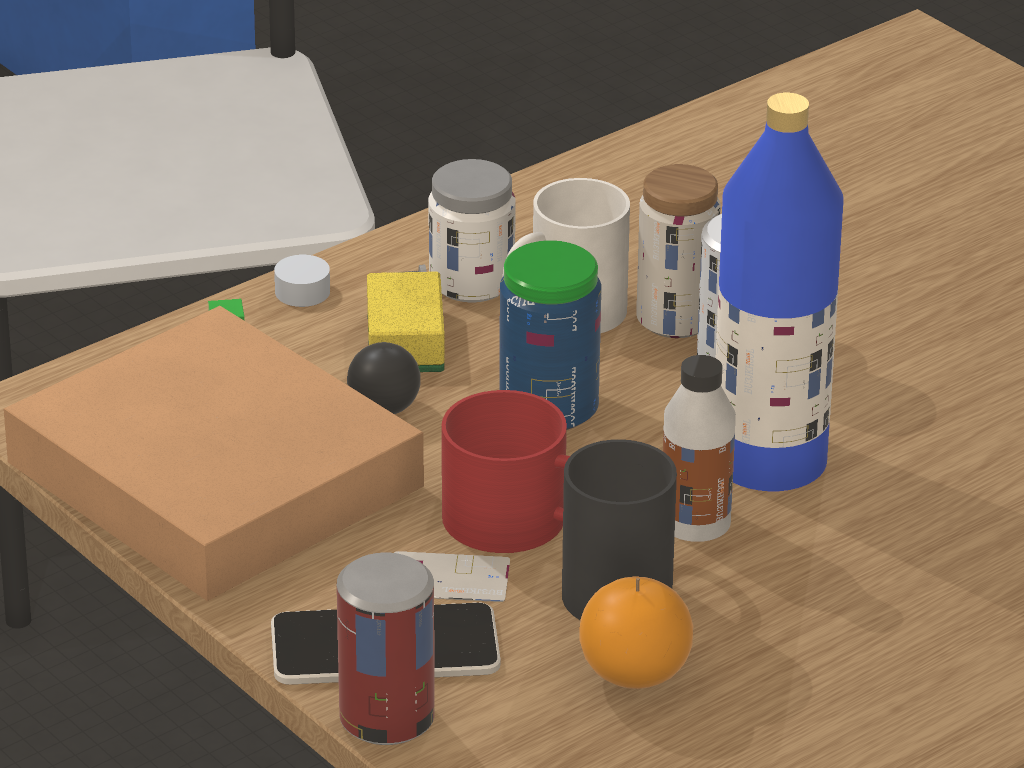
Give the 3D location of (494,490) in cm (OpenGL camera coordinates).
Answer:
(-1.3, -7.7, -288.7)

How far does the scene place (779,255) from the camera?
9.412 ft

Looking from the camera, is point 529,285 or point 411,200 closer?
point 529,285

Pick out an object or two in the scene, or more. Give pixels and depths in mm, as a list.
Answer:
- jar [552, 326]: 2988 mm
- bottle [701, 450]: 2886 mm

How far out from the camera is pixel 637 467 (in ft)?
9.365

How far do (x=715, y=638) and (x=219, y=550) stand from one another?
0.361m

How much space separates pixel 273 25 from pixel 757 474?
1619 mm

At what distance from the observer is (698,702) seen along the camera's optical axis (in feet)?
9.102

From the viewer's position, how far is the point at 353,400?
299.2 cm

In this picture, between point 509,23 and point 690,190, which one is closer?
point 690,190

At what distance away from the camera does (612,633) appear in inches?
108.05

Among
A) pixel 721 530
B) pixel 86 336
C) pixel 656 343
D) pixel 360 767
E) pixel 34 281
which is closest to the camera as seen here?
pixel 360 767

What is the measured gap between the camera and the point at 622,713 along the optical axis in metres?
2.764

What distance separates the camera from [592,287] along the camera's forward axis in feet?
9.823

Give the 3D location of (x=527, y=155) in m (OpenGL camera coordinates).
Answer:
(0.020, 0.300, -5.206)

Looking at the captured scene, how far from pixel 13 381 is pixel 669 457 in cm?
57.3

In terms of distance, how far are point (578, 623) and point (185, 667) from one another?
1513mm

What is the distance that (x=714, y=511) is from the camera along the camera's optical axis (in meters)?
2.920
